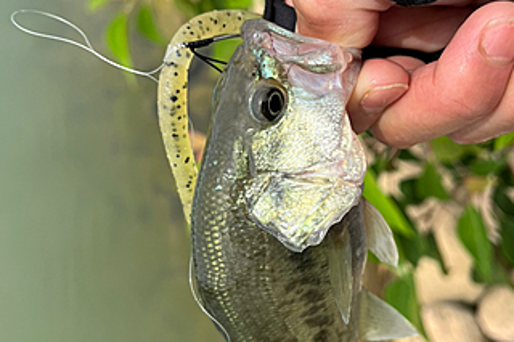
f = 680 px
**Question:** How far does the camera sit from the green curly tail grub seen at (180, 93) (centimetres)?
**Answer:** 15.2 centimetres

